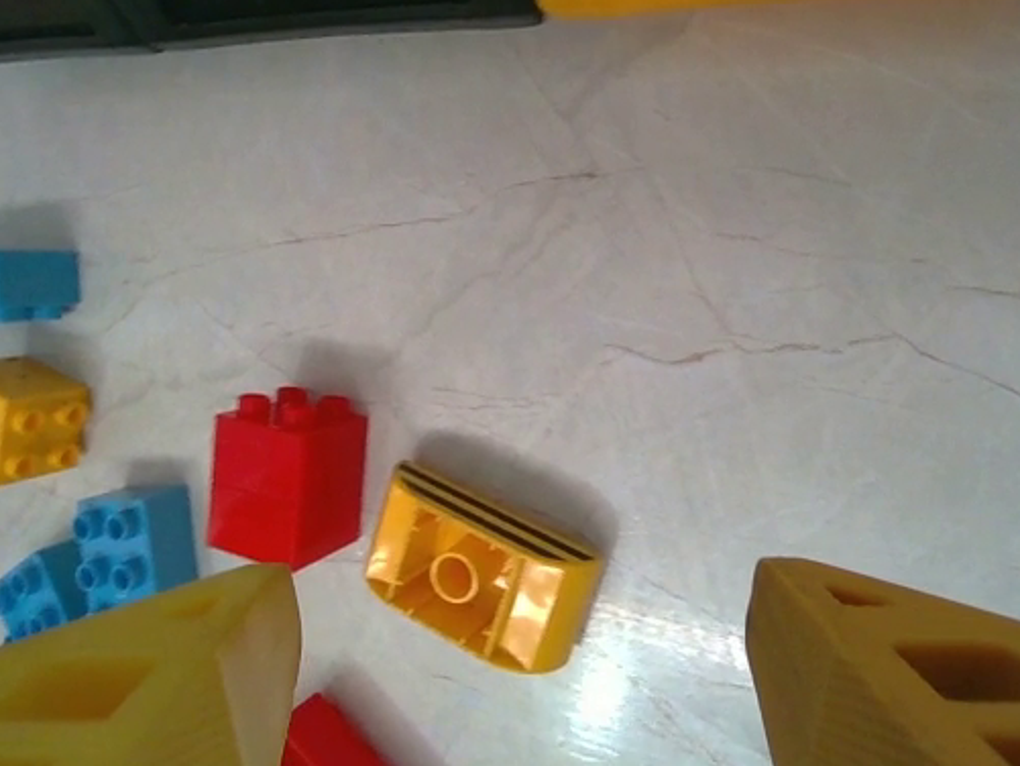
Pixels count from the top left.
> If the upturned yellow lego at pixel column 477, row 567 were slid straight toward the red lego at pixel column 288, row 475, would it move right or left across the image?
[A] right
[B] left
[B] left
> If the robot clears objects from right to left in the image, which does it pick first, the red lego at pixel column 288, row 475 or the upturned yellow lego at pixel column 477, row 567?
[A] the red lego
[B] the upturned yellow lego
[B] the upturned yellow lego
